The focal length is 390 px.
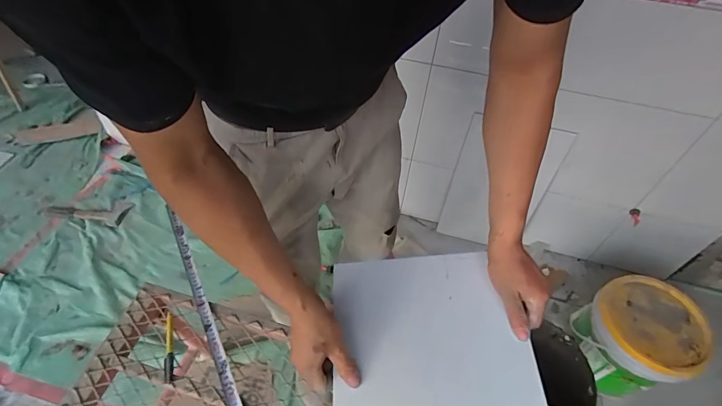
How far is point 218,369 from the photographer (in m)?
0.707

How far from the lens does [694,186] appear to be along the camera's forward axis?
4.241 ft

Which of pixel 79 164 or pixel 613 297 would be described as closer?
pixel 613 297

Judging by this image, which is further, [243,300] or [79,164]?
[79,164]

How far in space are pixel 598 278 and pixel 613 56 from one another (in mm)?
827

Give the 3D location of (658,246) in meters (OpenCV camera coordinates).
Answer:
(1.086, 0.158, 1.461)

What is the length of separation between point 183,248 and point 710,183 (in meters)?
1.569

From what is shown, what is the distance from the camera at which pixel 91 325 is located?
1382 mm

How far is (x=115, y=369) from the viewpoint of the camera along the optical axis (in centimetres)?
71.0

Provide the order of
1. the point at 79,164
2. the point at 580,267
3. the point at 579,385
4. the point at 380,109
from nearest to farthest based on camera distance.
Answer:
the point at 380,109
the point at 579,385
the point at 580,267
the point at 79,164

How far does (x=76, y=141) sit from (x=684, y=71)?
2.559 meters

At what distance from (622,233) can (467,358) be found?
3.919 feet

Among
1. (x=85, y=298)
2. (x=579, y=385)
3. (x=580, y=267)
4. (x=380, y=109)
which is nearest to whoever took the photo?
(x=380, y=109)

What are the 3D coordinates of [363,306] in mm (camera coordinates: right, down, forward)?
(4, 169, 643)

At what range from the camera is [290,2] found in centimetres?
28.6

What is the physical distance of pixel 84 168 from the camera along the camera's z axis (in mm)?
1903

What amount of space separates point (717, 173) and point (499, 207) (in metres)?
1.112

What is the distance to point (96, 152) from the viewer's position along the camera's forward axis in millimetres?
1960

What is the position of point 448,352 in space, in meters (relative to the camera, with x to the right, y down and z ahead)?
(0.136, 0.234, 0.617)

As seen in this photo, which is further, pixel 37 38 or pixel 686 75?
pixel 686 75

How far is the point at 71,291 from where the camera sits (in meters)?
1.458

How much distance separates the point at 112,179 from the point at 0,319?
2.368 feet

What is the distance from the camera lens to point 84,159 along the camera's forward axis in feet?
6.345
